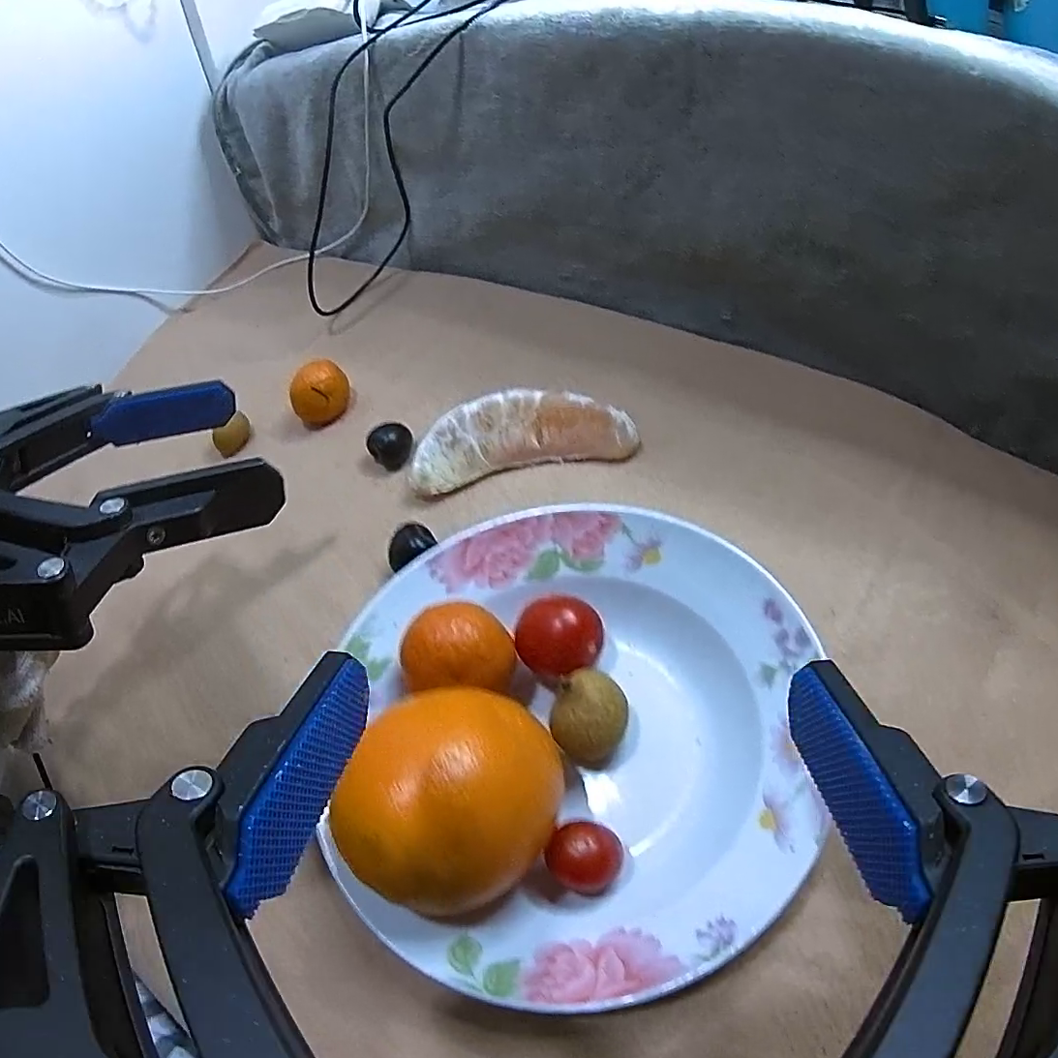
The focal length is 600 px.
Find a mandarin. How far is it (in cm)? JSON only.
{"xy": [459, 648], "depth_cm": 19.1}
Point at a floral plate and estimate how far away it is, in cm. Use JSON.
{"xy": [706, 570], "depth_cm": 21.2}
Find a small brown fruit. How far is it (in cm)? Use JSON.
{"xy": [589, 720], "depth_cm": 18.2}
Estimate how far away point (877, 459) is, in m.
0.262
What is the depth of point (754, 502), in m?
0.258
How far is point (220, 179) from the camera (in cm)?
43.2
